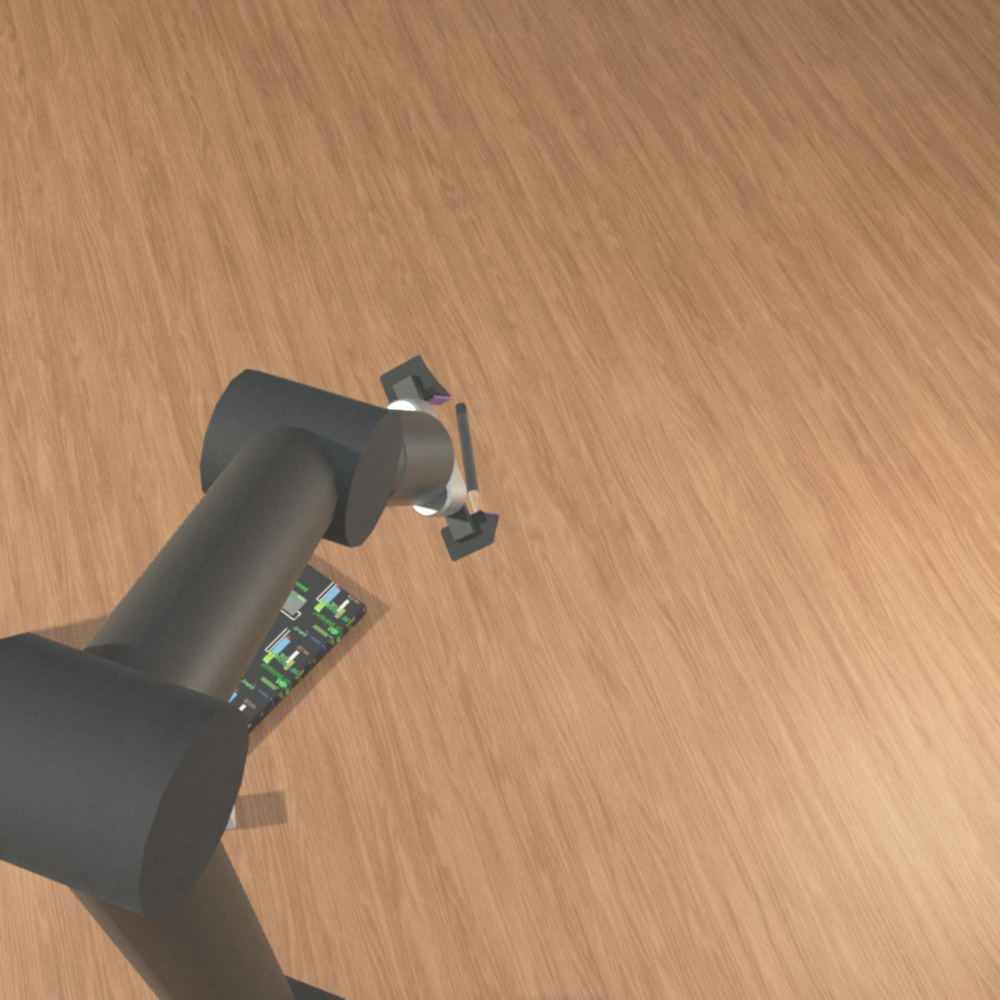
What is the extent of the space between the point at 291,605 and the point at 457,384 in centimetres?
34.9

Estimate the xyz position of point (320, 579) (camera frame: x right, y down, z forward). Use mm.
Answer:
(-185, 82, 1356)

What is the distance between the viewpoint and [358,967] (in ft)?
3.77

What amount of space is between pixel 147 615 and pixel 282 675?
0.69 metres

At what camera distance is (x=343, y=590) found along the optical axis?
134.9cm

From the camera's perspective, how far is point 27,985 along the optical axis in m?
1.14

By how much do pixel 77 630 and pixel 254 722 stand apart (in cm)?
22.0

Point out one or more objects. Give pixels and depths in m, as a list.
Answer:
- pencil (467, 454): 1.073 m

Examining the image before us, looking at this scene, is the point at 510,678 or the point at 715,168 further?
the point at 715,168

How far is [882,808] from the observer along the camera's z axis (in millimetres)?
1239

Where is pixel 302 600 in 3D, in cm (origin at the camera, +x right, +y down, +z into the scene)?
(-20.2, 10.3, 134.2)

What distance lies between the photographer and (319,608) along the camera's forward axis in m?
1.34

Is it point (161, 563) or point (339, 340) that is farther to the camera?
point (339, 340)

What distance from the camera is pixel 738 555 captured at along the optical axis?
4.589ft

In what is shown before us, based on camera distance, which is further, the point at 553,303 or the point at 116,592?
the point at 553,303

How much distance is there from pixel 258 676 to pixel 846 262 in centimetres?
89.7

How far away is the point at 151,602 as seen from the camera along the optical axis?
62.3 centimetres

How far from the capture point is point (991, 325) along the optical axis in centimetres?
159.2
